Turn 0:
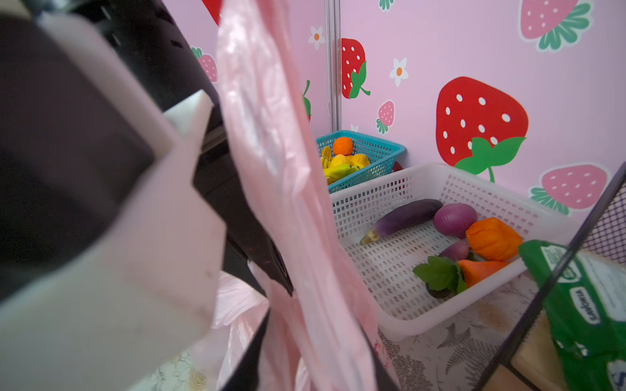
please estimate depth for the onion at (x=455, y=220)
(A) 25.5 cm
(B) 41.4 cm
(B) 41.4 cm
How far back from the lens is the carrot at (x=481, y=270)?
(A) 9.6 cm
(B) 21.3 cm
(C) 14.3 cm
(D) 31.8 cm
(D) 31.8 cm
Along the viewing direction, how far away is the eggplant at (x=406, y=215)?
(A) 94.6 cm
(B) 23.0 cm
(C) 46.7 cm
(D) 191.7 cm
(C) 46.7 cm
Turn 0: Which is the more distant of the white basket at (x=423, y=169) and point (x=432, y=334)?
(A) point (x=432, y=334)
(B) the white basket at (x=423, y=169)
(B) the white basket at (x=423, y=169)
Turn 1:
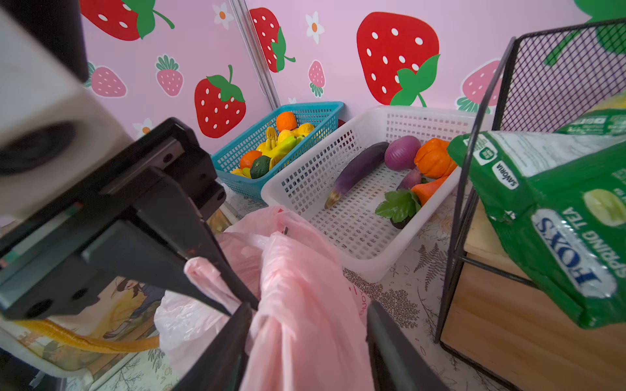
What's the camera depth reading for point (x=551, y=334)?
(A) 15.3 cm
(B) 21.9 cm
(B) 21.9 cm
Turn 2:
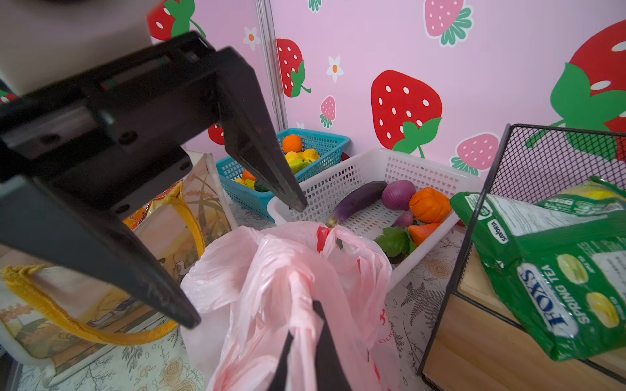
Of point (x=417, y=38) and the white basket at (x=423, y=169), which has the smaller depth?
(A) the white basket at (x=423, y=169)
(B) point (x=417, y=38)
(B) point (x=417, y=38)
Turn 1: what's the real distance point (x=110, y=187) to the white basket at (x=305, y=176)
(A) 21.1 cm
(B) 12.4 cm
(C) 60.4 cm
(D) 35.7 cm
(D) 35.7 cm
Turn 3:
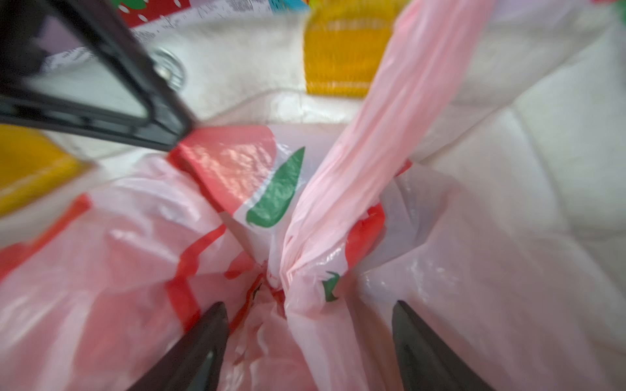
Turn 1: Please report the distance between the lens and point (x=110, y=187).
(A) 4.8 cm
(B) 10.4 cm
(B) 10.4 cm
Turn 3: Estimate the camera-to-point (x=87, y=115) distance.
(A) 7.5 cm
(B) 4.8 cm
(A) 7.5 cm
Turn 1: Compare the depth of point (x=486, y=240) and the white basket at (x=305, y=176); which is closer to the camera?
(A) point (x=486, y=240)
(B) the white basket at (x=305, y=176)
(A) point (x=486, y=240)
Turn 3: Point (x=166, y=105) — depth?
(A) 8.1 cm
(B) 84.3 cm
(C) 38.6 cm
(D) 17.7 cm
(A) 8.1 cm
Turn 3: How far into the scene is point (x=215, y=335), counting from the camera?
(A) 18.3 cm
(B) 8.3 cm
(B) 8.3 cm
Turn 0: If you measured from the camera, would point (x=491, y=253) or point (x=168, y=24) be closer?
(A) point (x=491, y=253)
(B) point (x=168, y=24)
(B) point (x=168, y=24)
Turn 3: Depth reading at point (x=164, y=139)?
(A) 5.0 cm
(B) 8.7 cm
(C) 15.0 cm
(B) 8.7 cm
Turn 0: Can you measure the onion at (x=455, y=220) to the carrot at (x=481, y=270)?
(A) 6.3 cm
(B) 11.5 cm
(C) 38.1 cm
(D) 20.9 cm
(B) 11.5 cm
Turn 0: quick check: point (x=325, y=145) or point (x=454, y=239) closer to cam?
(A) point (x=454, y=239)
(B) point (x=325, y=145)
(A) point (x=454, y=239)
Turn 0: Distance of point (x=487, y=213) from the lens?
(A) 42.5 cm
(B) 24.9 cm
(A) 42.5 cm
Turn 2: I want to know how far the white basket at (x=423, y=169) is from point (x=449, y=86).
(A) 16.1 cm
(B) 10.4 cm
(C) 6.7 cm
(A) 16.1 cm
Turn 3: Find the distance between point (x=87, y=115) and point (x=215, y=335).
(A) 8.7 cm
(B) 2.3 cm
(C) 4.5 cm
(A) 8.7 cm
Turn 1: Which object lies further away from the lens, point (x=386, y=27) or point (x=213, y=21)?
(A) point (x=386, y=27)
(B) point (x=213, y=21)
(B) point (x=213, y=21)
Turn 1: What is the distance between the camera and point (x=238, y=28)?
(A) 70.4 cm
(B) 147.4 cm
(A) 70.4 cm
